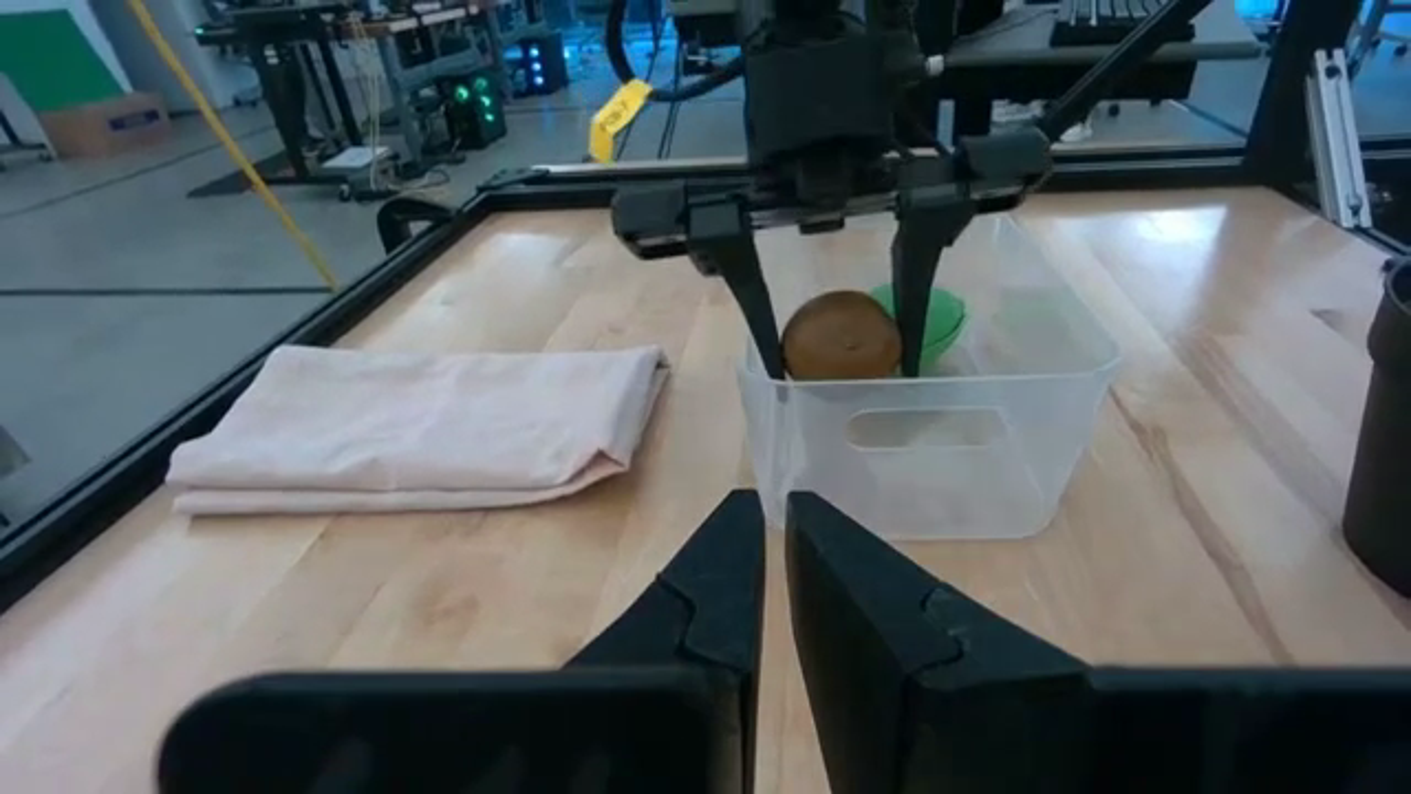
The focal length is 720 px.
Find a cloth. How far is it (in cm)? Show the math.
Location: (360, 431)
Edges: (214, 430), (642, 430)
Span in pixels = 642 - 214 = 428 px
Real span: about 22.1 cm
Distance from the camera = focal length * real span / span in pixels = 720 * 22.1 / 428 = 37.2 cm
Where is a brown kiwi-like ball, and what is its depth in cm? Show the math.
Location: (841, 331)
Edges: (783, 335), (898, 335)
Span in pixels = 898 - 783 = 115 px
Real span: about 4.8 cm
Distance from the camera = focal length * real span / span in pixels = 720 * 4.8 / 115 = 30.1 cm
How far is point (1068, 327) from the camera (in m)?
0.294
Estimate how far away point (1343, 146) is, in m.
0.537
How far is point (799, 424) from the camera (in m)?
0.260
